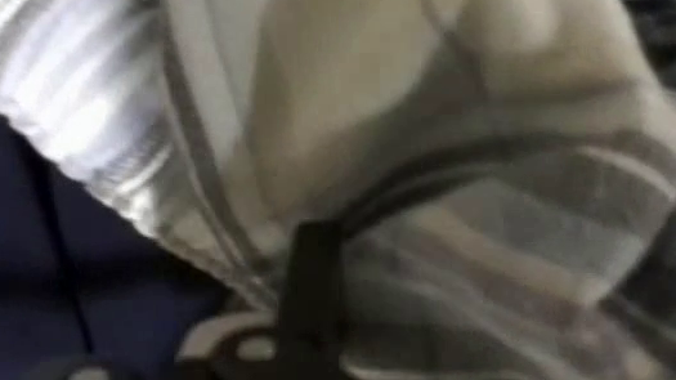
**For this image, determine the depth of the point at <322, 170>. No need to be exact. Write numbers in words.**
seventeen centimetres

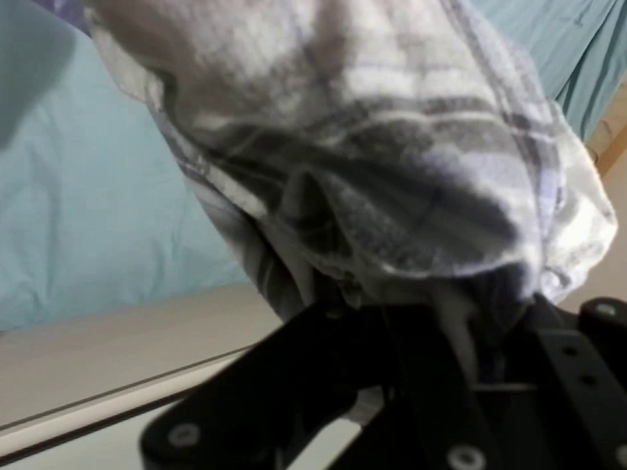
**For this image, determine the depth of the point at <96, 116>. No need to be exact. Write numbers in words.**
sixty-six centimetres

